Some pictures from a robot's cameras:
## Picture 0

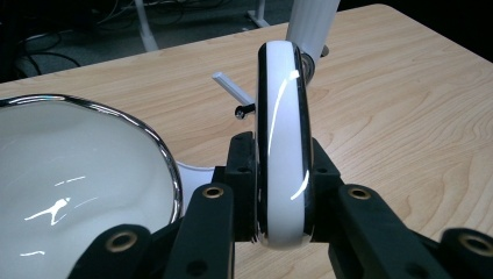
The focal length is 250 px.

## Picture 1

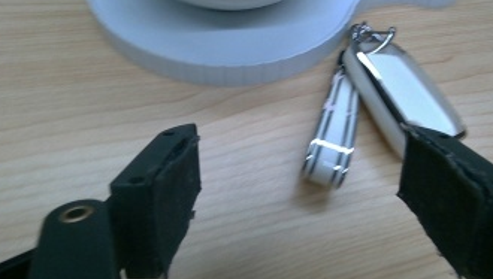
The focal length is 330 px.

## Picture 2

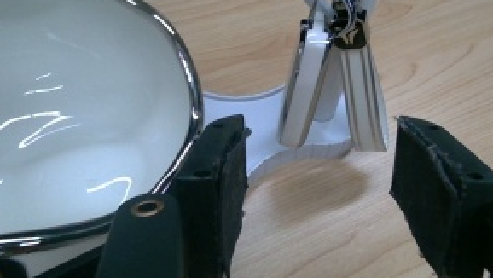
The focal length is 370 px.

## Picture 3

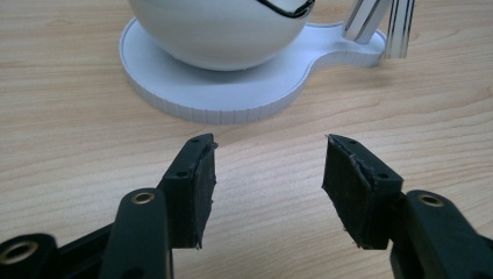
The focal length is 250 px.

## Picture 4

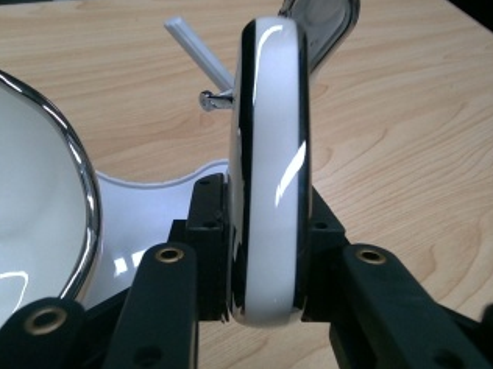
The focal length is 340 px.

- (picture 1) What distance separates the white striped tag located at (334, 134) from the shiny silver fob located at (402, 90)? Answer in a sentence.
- The distance from the white striped tag located at (334, 134) to the shiny silver fob located at (402, 90) is 4.5 cm.
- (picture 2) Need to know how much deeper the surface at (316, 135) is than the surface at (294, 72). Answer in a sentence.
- Along the optical axis, the surface at (316, 135) is offset behind the surface at (294, 72) by 6.0 cm.
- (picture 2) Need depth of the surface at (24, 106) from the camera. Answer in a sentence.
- The range from the camera to the surface at (24, 106) is 18.8 cm.
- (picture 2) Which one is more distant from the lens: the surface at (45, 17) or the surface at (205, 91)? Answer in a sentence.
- As for the surface at (45, 17) and the surface at (205, 91), the farther away is the surface at (205, 91).
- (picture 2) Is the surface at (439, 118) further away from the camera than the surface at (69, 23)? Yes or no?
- Yes
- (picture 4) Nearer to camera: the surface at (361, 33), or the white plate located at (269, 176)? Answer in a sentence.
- Comparing the surface at (361, 33) with the white plate located at (269, 176), the nearer to the camera is the white plate located at (269, 176).
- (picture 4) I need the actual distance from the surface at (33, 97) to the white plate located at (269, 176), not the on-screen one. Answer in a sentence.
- A string stretched from the surface at (33, 97) to the white plate located at (269, 176) would measure 9.8 cm.
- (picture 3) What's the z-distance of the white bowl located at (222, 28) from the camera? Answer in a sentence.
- The scene depth at the white bowl located at (222, 28) is 14.5 cm.
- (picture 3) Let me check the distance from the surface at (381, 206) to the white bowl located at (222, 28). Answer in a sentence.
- The Euclidean distance from the surface at (381, 206) to the white bowl located at (222, 28) measures 12.2 cm.
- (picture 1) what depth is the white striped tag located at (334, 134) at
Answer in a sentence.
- The white striped tag located at (334, 134) sits 13.8 cm from the camera.
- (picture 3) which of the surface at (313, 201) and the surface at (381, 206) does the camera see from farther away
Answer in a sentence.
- Of the surface at (313, 201) and the surface at (381, 206), the one sitting further away is the surface at (313, 201).
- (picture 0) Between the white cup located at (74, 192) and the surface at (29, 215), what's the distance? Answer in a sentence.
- Measured in 3D, the distance from the white cup located at (74, 192) to the surface at (29, 215) is 2.7 cm.
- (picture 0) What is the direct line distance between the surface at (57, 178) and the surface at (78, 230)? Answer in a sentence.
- The surface at (78, 230) lies at a distance from the surface at (57, 178) of about 4.3 cm.
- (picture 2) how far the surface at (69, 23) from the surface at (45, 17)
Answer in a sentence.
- From the surface at (69, 23) to the surface at (45, 17) it is 1.0 cm.
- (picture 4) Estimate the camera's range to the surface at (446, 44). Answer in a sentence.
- The scene depth at the surface at (446, 44) is 41.2 cm.
